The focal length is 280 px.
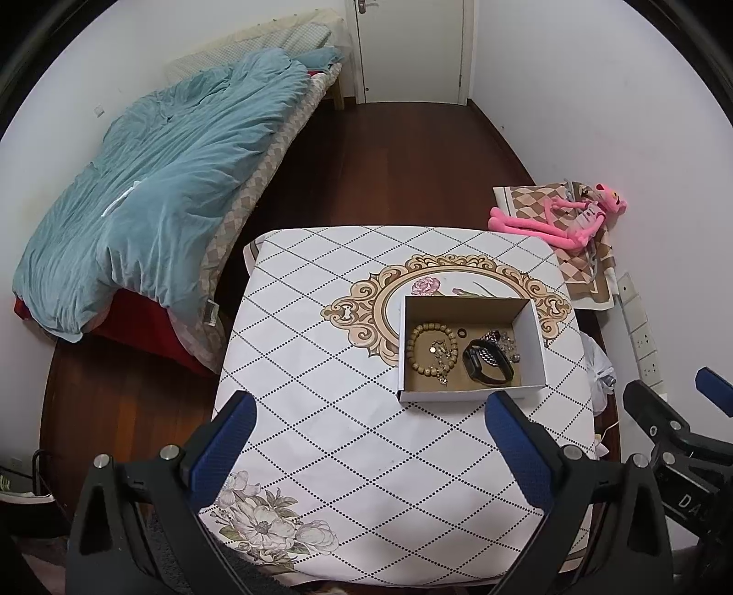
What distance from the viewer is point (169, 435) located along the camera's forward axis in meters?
0.749

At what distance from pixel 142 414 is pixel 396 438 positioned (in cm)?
104.8

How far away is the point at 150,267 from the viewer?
38.5cm

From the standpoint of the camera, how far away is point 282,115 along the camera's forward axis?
75.2 cm

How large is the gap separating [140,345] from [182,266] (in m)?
0.464

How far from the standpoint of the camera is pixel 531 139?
41.97 inches

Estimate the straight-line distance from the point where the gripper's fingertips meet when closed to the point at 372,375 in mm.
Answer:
253

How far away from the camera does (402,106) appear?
186.4 centimetres

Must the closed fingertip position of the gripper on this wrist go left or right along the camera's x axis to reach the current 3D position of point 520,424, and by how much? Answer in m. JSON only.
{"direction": "right", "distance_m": 0.053}

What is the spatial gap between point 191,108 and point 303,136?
83.0cm

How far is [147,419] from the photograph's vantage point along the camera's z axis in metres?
0.771

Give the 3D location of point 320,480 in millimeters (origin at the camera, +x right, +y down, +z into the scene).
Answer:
(-62, 218, 310)

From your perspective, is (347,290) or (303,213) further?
(303,213)

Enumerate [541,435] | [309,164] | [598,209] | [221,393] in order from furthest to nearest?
[309,164], [598,209], [221,393], [541,435]

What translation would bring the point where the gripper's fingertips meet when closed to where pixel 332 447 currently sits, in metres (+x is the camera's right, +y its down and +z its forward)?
(-0.046, 0.142, 0.201)

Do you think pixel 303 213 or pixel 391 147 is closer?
pixel 303 213

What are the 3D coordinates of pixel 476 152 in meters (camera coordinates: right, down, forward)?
(0.666, -0.976, 1.442)

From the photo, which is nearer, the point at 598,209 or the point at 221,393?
the point at 221,393

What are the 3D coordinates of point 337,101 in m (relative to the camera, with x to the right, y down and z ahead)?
(-0.249, -1.704, 1.817)

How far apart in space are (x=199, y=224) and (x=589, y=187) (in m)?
1.163

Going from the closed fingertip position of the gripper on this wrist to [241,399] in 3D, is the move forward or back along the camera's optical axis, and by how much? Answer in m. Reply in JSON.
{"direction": "back", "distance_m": 0.032}

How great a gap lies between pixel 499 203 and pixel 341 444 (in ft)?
3.101

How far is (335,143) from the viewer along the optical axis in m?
1.550

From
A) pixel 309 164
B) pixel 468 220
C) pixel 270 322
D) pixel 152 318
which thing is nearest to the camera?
pixel 270 322

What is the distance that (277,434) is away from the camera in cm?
34.3

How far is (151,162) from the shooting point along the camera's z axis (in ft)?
2.116

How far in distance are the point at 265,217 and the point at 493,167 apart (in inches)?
50.27
